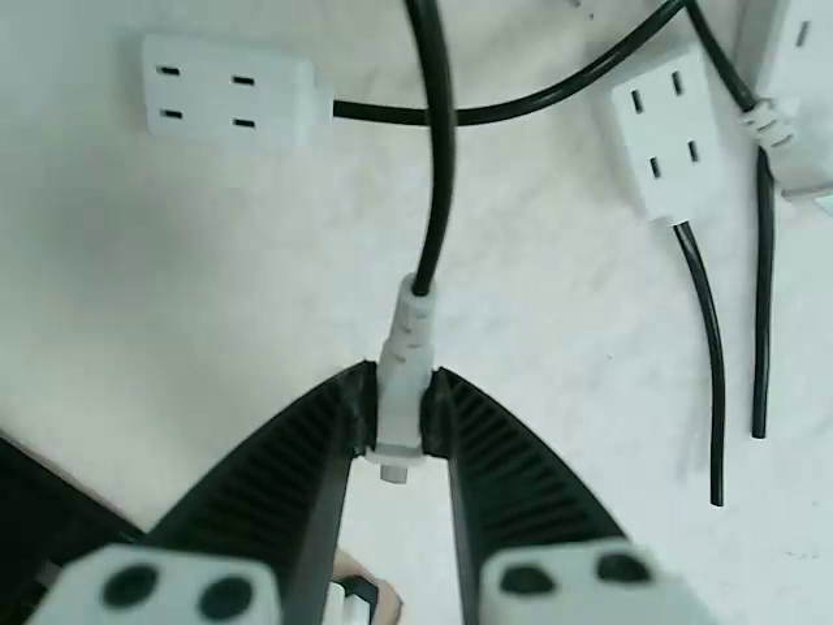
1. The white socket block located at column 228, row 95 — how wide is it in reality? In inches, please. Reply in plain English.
For the white socket block located at column 228, row 95, the width is 1.2 in.
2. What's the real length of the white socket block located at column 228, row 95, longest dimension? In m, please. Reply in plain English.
Measured along its longest side, the white socket block located at column 228, row 95 is about 0.059 m.
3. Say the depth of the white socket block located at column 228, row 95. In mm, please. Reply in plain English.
Relative to the camera, the white socket block located at column 228, row 95 sits at a depth of 189 mm.
